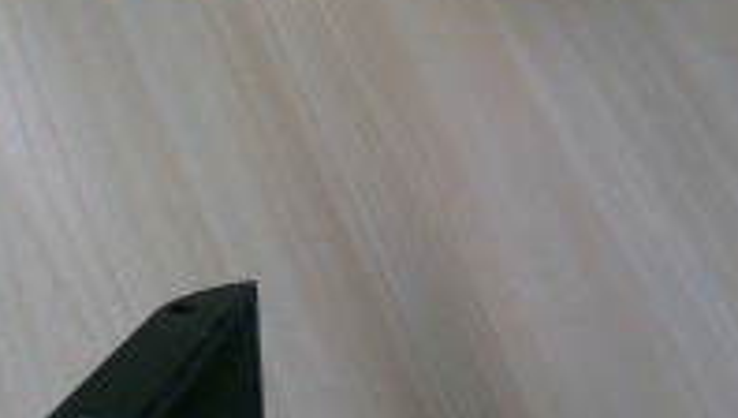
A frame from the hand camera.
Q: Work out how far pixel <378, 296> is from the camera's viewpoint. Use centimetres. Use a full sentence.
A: The camera is separated from pixel <378, 296> by 18.2 centimetres.
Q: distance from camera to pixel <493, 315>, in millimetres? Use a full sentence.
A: Pixel <493, 315> appears at a camera distance of 181 millimetres.
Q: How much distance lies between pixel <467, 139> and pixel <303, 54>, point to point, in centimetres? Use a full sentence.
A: As the crow flies, pixel <467, 139> to pixel <303, 54> is 4.3 centimetres.
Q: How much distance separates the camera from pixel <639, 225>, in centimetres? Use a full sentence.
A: The distance from the camera to pixel <639, 225> is 18.4 centimetres.
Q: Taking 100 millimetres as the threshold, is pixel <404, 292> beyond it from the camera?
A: yes
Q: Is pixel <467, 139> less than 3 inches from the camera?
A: no
